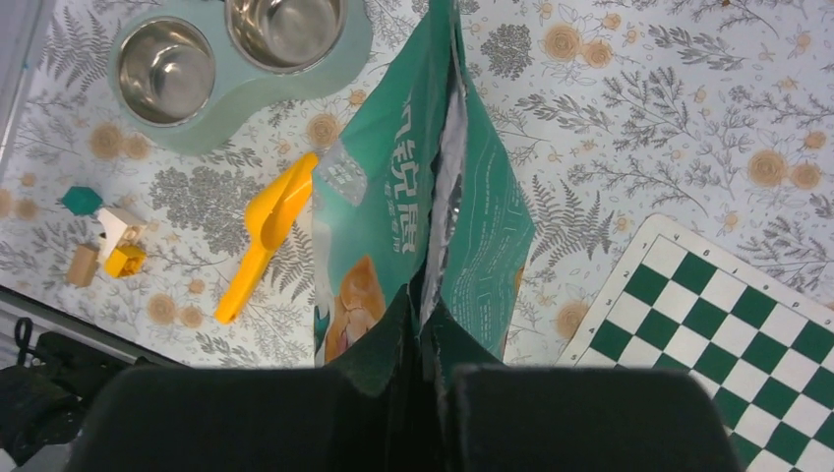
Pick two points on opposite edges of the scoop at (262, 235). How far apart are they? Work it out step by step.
Real span ≈ 4.4 cm
Opposite edges: (245, 225), (279, 244)
Span in pixels = √((279 − 245)² + (244 − 225)²) = 39 px
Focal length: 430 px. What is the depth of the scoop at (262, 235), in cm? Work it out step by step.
Depth = focal length × real span / span in pixels = 430 × 4.4 / 39 = 48.5 cm
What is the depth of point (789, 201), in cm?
46.0
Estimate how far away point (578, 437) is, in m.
0.030
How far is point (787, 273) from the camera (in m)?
0.463
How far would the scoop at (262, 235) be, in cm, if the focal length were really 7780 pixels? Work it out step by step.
Depth = focal length × real span / span in pixels = 7780 × 4.4 / 39 = 877.7 cm
